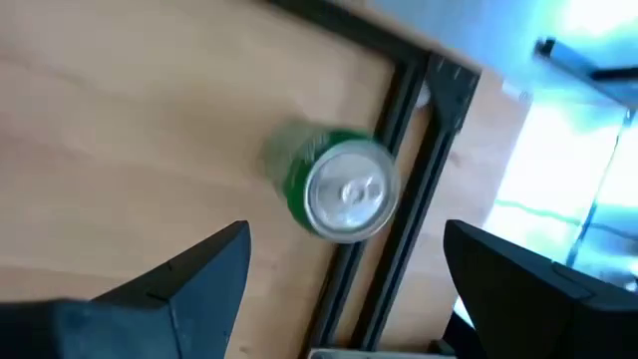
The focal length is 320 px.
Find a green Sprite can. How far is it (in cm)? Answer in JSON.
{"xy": [331, 173], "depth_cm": 17.0}
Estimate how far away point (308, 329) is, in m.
0.331
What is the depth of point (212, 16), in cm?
24.4
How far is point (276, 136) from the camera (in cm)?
27.9
